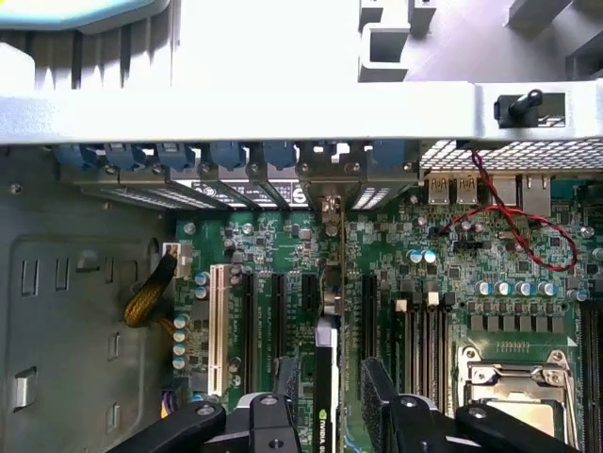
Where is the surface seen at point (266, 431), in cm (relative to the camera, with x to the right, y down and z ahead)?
(-0.8, 4.5, 8.3)

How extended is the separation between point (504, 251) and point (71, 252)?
0.256 m

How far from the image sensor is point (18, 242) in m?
0.138

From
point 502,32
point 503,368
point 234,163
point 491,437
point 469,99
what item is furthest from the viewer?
point 502,32

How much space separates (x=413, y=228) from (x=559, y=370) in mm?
131

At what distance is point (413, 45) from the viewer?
0.899ft

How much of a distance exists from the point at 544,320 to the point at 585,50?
186 mm

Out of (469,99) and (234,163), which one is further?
(234,163)

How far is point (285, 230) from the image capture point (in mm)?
260

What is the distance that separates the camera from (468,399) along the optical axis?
0.794ft

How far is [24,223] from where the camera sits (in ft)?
0.463

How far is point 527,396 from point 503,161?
0.507 feet

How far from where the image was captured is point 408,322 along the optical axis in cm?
24.3

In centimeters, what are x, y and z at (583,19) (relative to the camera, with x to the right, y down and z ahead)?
(20.6, -15.4, 26.8)

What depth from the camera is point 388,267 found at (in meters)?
0.254

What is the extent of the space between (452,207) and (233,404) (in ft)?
0.665

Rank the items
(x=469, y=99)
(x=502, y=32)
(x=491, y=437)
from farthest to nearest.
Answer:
(x=502, y=32) > (x=469, y=99) > (x=491, y=437)

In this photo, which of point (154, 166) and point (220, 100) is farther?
point (154, 166)

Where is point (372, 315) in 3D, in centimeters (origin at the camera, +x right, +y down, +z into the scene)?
(4.8, 5.6, 24.5)

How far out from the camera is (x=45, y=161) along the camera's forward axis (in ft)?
0.492

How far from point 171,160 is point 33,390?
0.349ft

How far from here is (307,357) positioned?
25.5 cm

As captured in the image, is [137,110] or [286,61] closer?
[137,110]
